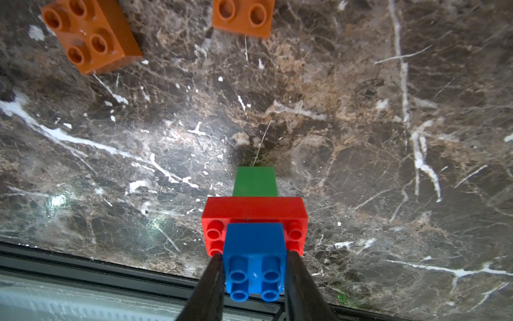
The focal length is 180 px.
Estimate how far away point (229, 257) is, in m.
0.085
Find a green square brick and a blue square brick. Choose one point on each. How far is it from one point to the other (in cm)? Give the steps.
Green square brick: pixel (255, 179), depth ~ 13.8 cm
Blue square brick: pixel (253, 250), depth ~ 8.7 cm
Offset across the image ~ 2.6 cm
Depth offset = 13.8 - 8.7 = 5.1 cm
Distance = sqrt(offset across the image**2 + depth offset**2) = sqrt(2.6**2 + 5.1**2) = 5.7 cm
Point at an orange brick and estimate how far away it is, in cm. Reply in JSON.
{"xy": [88, 23], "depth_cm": 9.7}
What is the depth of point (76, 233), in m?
0.196
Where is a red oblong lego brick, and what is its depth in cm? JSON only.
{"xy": [225, 210], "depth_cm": 10.9}
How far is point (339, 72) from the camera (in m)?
0.125
